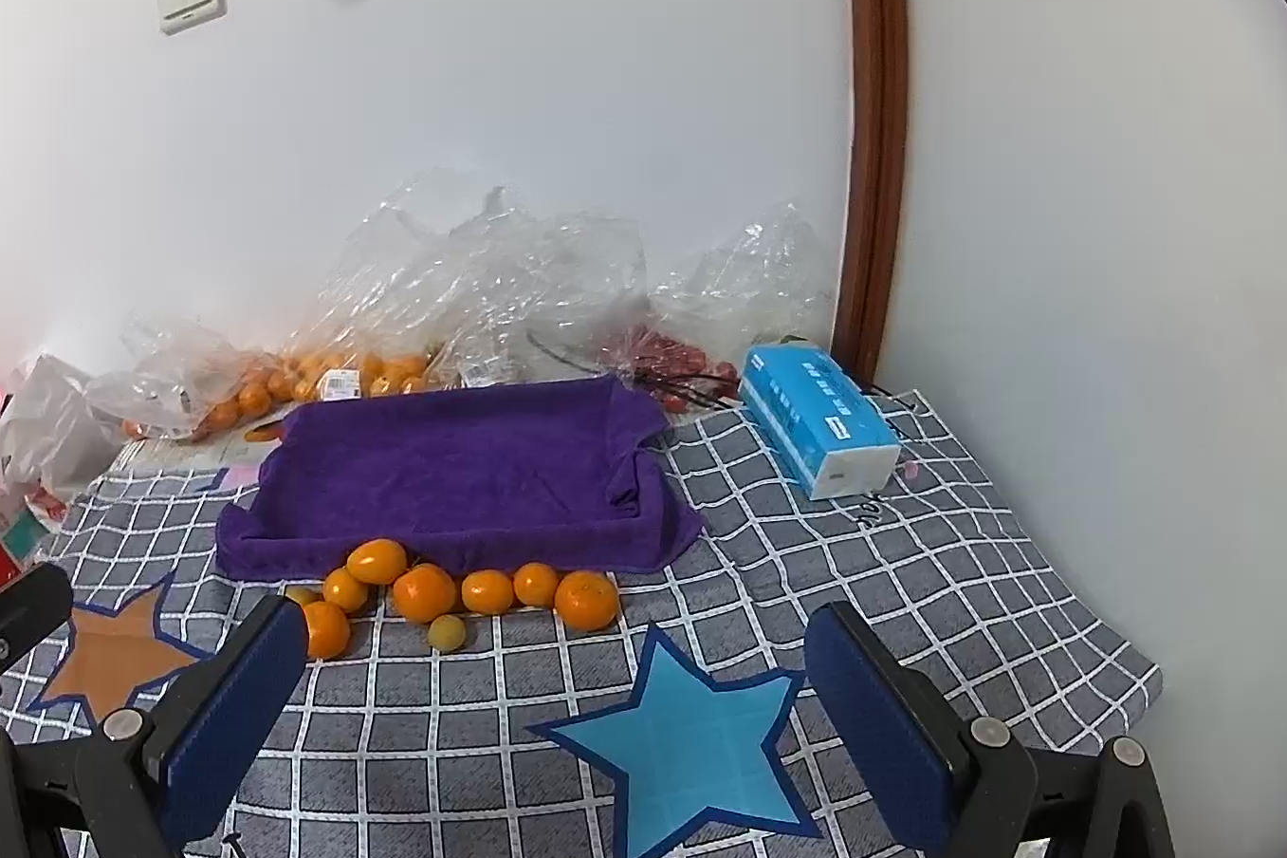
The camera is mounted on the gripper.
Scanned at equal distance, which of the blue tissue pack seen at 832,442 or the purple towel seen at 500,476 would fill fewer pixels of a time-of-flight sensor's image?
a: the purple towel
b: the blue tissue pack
b

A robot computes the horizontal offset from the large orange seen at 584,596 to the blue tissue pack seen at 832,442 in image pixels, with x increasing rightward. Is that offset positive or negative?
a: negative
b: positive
b

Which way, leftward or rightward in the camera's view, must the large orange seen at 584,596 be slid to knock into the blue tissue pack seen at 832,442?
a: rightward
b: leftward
a

